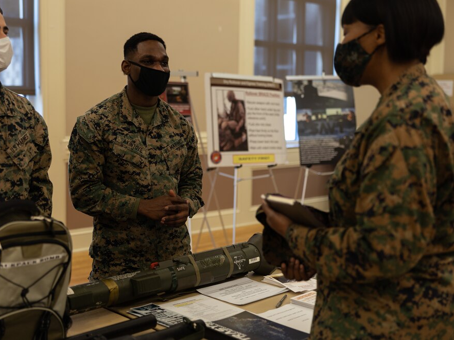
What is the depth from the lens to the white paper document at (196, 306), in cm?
161.1
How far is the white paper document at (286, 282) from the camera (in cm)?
186.6
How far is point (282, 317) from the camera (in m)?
1.566
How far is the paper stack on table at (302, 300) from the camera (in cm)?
169.7
